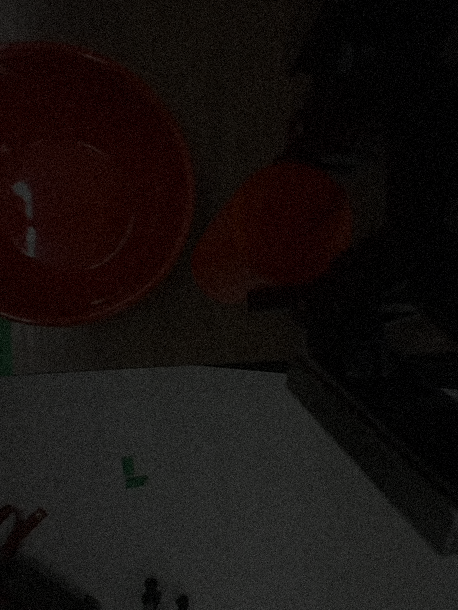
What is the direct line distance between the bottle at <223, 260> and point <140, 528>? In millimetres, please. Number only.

992

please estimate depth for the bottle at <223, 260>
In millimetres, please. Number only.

158

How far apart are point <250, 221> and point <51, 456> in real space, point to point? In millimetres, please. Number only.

971

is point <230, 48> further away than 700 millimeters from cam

no

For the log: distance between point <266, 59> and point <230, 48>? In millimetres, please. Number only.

28

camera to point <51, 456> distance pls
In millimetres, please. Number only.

964

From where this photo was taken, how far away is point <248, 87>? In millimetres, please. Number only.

352

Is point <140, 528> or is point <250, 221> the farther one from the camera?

point <140, 528>

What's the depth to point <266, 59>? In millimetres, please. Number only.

355

